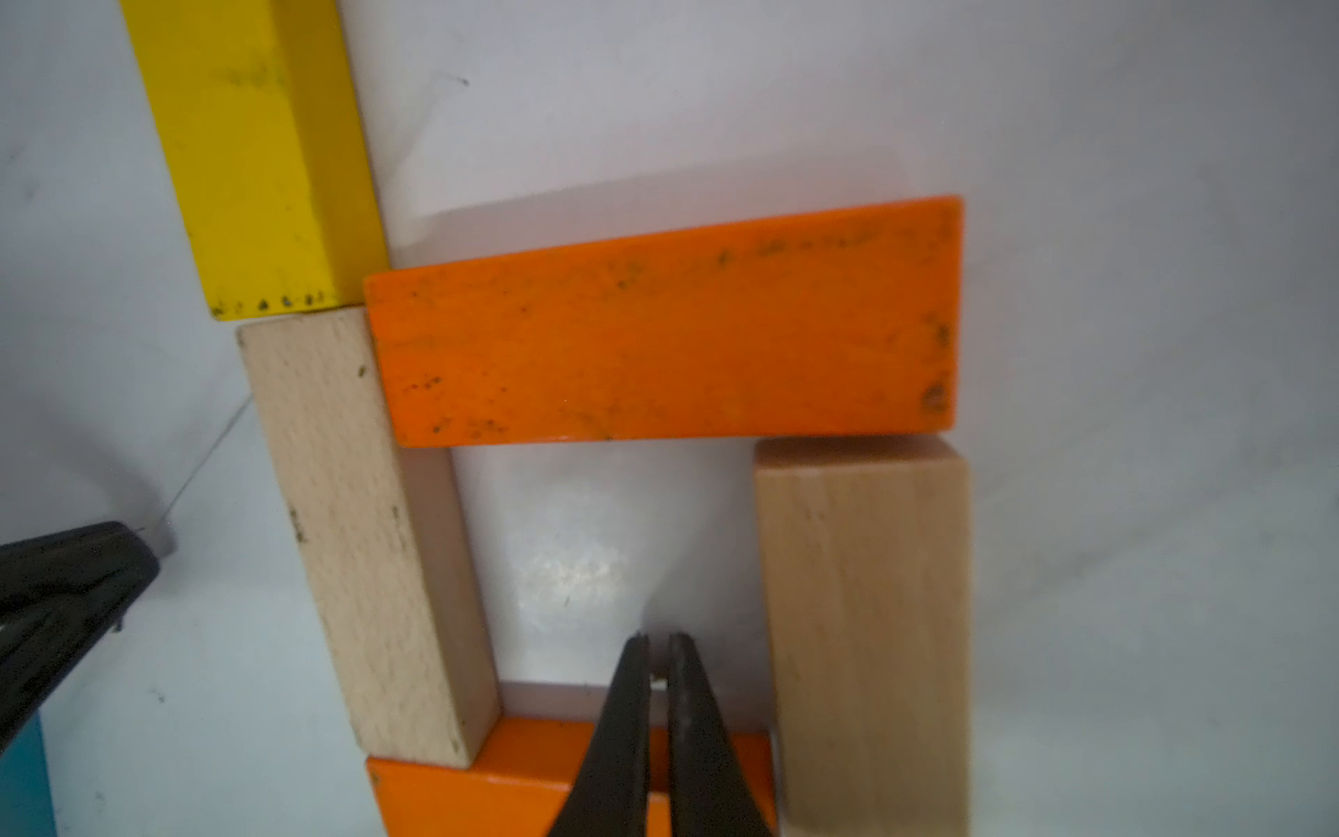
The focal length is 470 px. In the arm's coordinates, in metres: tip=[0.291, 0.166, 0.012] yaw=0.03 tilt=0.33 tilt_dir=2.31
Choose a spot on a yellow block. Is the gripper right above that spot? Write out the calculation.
Yellow block: at (244, 65)
Spot straight below the gripper: (661, 654)
Error right in the picture ≈ -0.064 m
Error up in the picture ≈ 0.102 m
Picture right, in the arm's axes = (cos(yaw), sin(yaw)) = (cos(0.03), sin(0.03)) = (1.000, 0.030)
Picture up, in the arm's axes = (-sin(yaw), cos(yaw)) = (-0.030, 1.000)
Move = error right × picture right + error up × picture up = -0.064 × (1.000, 0.030) + 0.102 × (-0.030, 1.000) = (-0.067, 0.100) m
New position = tip + move = (0.291, 0.166) + (-0.067, 0.100) = (0.224, 0.266) m
Length of the move = √((-0.067)² + 0.100²) = 0.120 m
Lined up (within 0.02 m)? 0.120 ≥ 0.02, so no
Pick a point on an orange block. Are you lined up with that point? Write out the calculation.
Orange block: at (774, 326)
Spot straight below the gripper: (661, 654)
Error right in the picture ≈ 0.019 m
Error up in the picture ≈ 0.065 m
Picture right, in the arm's axes = (cos(yaw), sin(yaw)) = (cos(0.03), sin(0.03)) = (1.000, 0.030)
Picture up, in the arm's axes = (-sin(yaw), cos(yaw)) = (-0.030, 1.000)
Move = error right × picture right + error up × picture up = 0.019 × (1.000, 0.030) + 0.065 × (-0.030, 1.000) = (0.017, 0.066) m
New position = tip + move = (0.291, 0.166) + (0.017, 0.066) = (0.308, 0.232) m
Length of the move = √(0.017² + 0.066²) = 0.068 m
Lined up (within 0.02 m)? 0.068 ≥ 0.02, so no
